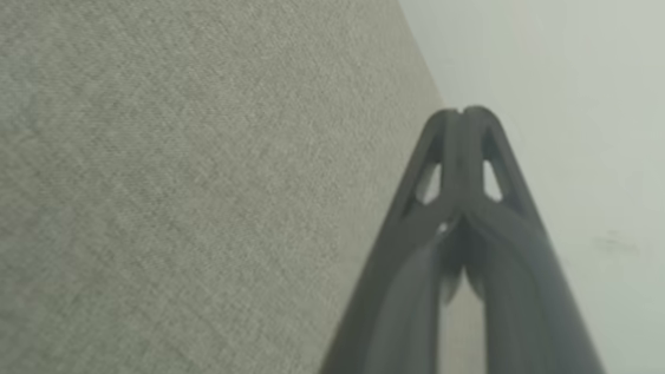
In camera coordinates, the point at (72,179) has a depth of 17.6 centimetres.
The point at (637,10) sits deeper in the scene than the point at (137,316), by 34.5 centimetres.
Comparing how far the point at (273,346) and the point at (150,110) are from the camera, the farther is the point at (273,346).
